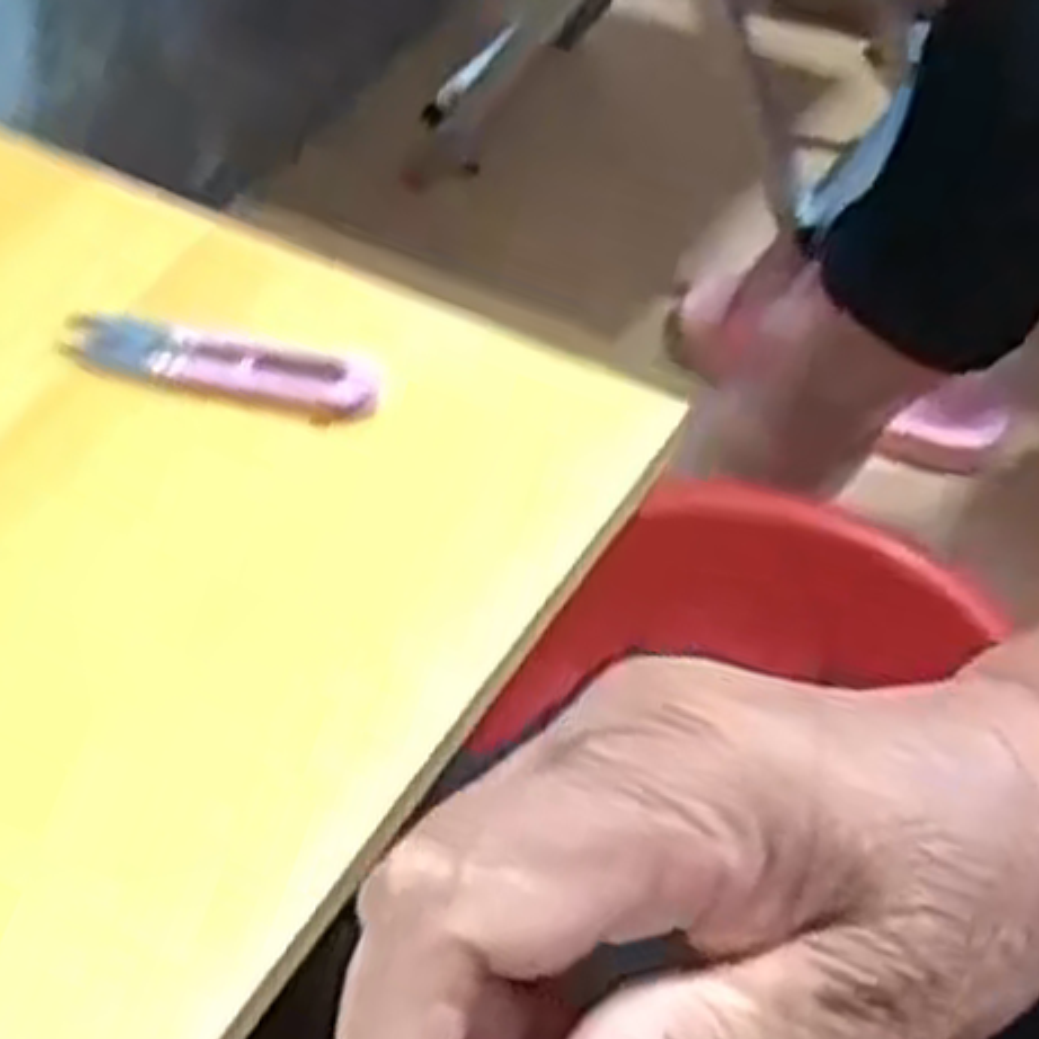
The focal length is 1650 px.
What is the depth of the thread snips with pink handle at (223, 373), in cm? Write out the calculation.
Edge pixels: (72, 333), (380, 398)
Actual size ≈ 9.3 cm
Size in the image = √((380 - 72)² + (398 - 333)²) = 315 px
Depth = focal length × actual size / size in the image = 1650 × 9.3 / 315 = 48.7 cm
